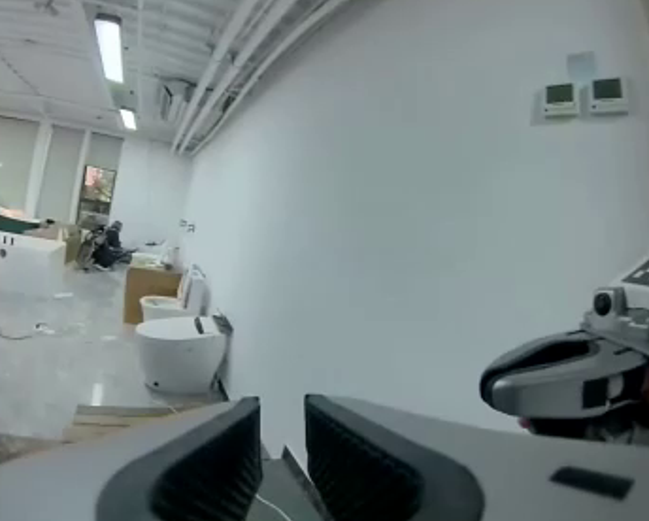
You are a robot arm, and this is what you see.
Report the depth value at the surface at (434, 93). 2.6 ft
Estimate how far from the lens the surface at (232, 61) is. 6.0 ft
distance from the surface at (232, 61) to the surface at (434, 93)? 5.8 ft
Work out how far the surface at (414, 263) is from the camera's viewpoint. 2.7 ft
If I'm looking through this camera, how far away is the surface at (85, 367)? 5.3 ft
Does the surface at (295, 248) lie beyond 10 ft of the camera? no
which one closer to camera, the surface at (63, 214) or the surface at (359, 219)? the surface at (359, 219)
